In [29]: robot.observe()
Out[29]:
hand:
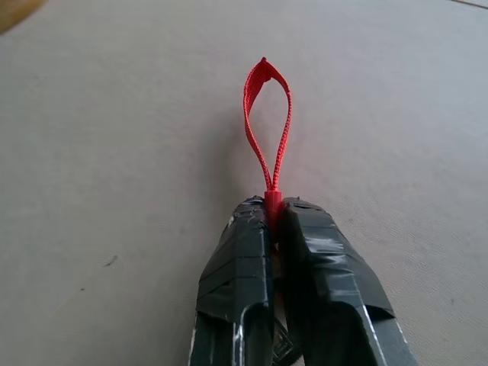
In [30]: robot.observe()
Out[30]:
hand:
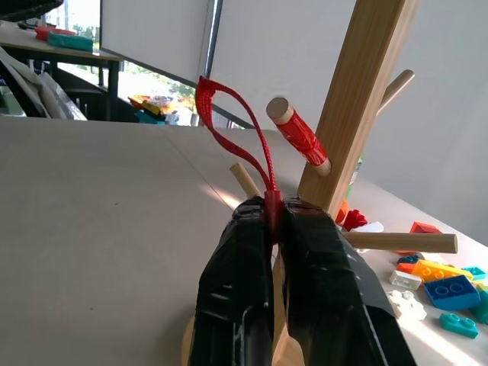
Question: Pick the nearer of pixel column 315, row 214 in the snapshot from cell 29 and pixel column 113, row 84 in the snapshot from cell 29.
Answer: pixel column 315, row 214 in the snapshot from cell 29

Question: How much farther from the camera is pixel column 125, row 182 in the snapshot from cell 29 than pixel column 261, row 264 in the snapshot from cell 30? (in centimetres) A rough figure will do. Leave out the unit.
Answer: 5

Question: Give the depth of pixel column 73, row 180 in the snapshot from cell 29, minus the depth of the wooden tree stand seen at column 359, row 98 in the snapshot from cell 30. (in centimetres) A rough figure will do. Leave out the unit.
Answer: -3

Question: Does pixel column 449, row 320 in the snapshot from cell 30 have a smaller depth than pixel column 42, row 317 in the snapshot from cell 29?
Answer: nope

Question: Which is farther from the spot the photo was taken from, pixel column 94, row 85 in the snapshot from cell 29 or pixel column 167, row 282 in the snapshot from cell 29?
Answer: pixel column 94, row 85 in the snapshot from cell 29

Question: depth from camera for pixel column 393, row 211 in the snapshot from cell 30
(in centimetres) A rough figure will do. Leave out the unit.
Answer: 59

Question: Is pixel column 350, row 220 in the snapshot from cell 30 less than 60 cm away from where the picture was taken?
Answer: yep

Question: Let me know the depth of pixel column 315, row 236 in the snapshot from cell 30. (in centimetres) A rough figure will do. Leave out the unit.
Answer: 7

